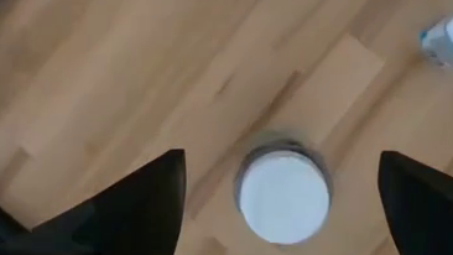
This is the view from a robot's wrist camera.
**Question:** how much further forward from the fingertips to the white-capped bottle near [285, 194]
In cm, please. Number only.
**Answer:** 9.6

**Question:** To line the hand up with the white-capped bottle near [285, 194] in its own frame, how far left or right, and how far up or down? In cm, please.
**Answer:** 0.8 right; 6.9 down

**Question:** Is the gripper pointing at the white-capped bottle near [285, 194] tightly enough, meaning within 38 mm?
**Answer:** no

